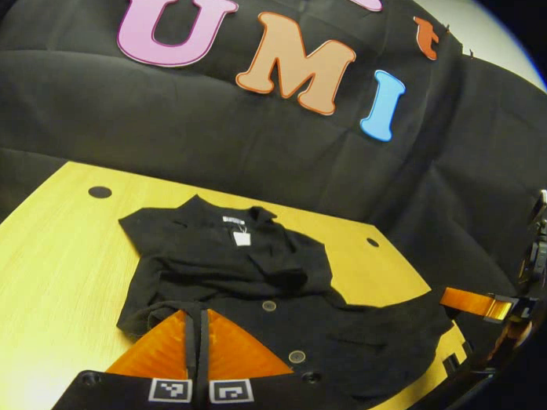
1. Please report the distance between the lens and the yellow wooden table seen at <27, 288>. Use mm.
About 171 millimetres from the camera.
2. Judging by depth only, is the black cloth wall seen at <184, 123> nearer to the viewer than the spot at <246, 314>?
No.
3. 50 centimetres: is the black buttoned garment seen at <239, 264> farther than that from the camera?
No.
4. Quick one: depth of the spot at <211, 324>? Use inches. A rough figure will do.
The spot at <211, 324> sits about 4 inches away.
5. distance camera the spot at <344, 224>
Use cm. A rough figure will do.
Estimated at 86 centimetres.
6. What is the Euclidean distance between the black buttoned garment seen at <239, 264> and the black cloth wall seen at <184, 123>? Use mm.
480 millimetres
